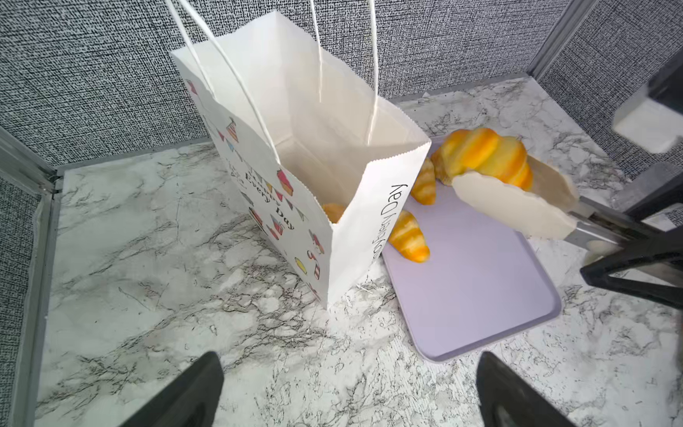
Can you tell me which is farther away, the surface at (368, 357) or the croissant @ (487, 156)? Write "None" for anything that's not in the picture.
Answer:
The surface at (368, 357) is farther.
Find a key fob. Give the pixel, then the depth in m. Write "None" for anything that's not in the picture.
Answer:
None
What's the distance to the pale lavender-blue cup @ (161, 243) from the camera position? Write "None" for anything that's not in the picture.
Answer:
None
Is a paper bag visible? Write 1 for yes and 0 for no.
Answer:
1
